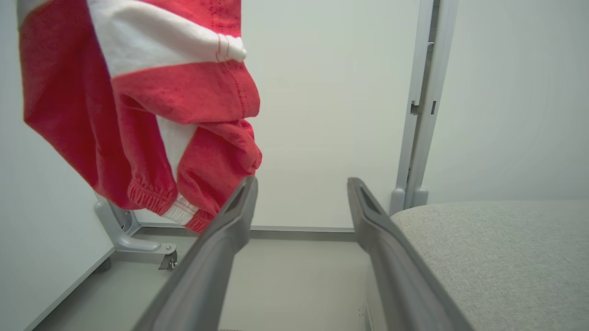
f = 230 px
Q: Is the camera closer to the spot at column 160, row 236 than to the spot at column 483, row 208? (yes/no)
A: no
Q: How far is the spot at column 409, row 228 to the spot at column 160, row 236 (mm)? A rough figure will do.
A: approximately 960 millimetres
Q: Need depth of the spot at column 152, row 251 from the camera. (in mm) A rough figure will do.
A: approximately 776 millimetres
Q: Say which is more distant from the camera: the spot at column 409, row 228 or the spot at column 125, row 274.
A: the spot at column 125, row 274
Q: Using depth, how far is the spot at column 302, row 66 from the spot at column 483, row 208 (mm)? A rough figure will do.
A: approximately 520 millimetres
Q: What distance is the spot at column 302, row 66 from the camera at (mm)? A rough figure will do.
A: approximately 601 millimetres
